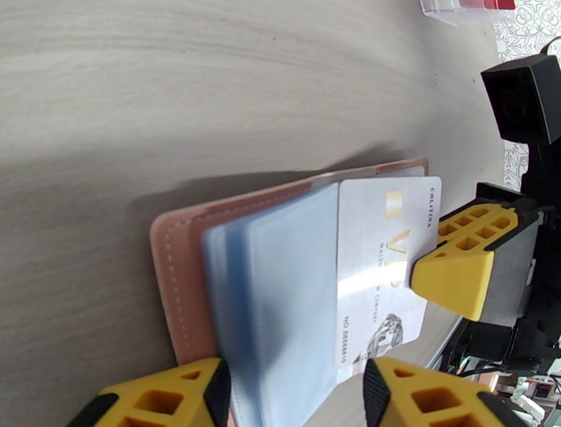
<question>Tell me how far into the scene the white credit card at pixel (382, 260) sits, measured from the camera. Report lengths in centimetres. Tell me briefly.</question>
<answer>The white credit card at pixel (382, 260) has a depth from the camera of 13.0 cm.</answer>
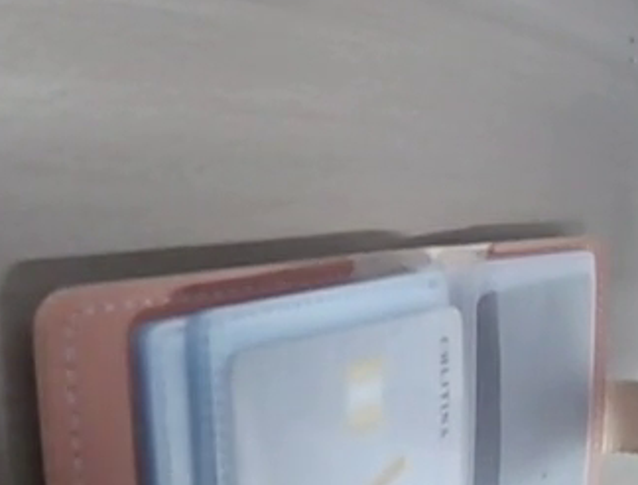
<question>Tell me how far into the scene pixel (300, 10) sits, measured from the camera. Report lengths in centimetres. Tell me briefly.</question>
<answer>Pixel (300, 10) has a depth from the camera of 14.0 cm.</answer>
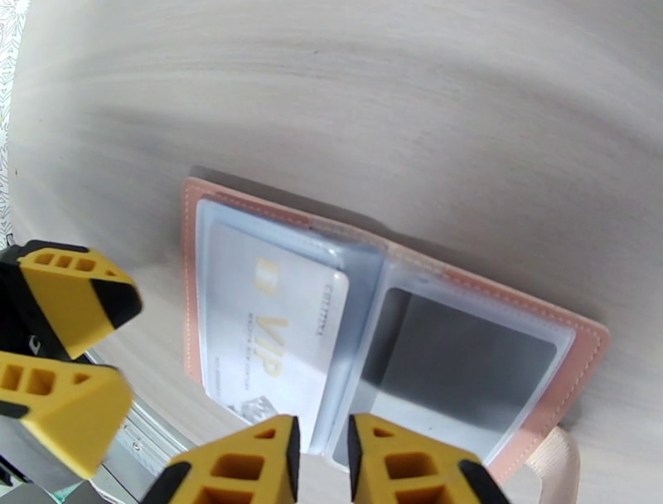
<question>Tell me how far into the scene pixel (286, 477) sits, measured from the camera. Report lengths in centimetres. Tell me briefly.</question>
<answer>Pixel (286, 477) has a depth from the camera of 6.8 cm.</answer>
